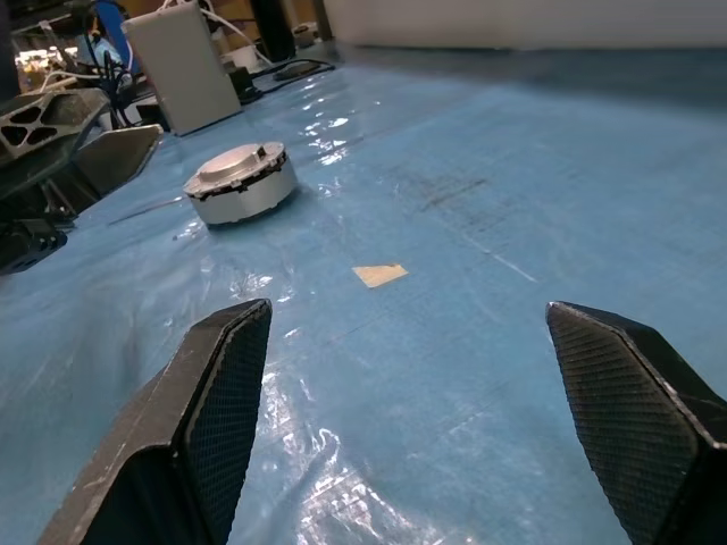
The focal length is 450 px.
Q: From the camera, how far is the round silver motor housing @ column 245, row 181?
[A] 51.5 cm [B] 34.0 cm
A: B
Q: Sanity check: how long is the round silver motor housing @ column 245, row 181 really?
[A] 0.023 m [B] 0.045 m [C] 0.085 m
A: C
